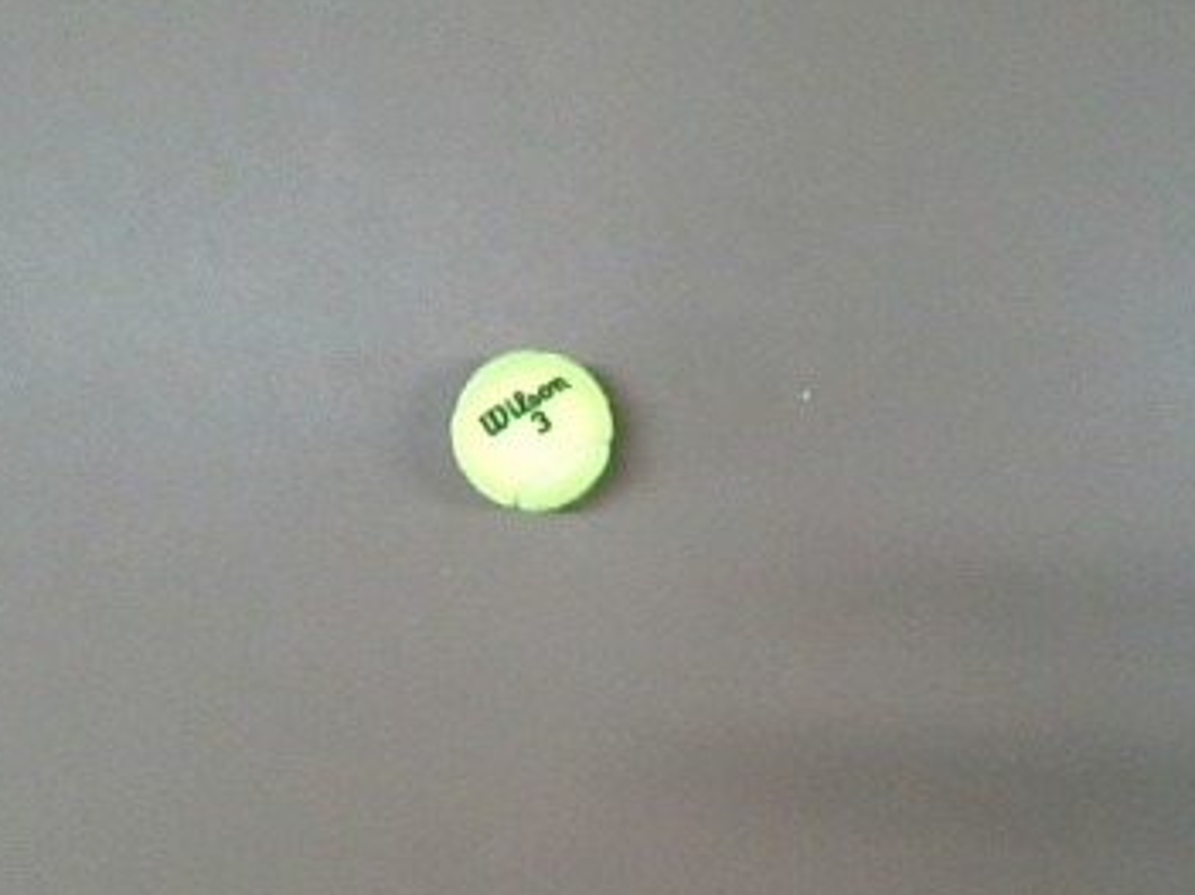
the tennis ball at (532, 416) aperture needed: 0.067 m.
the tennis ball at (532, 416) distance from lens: 0.541 m.
